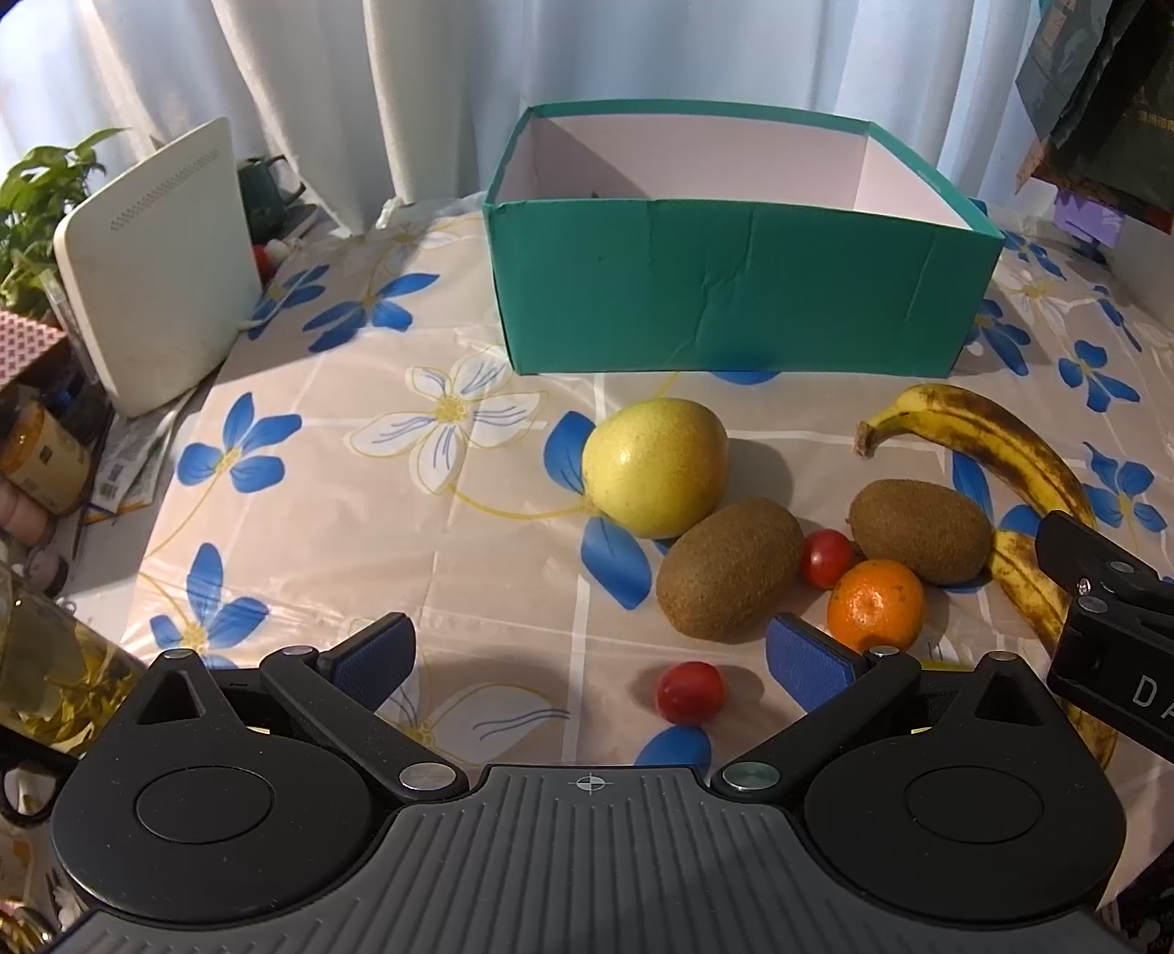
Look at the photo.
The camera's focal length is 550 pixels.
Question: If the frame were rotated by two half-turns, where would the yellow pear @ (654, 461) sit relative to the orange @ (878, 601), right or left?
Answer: left

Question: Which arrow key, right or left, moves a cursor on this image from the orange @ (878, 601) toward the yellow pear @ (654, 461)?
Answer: left

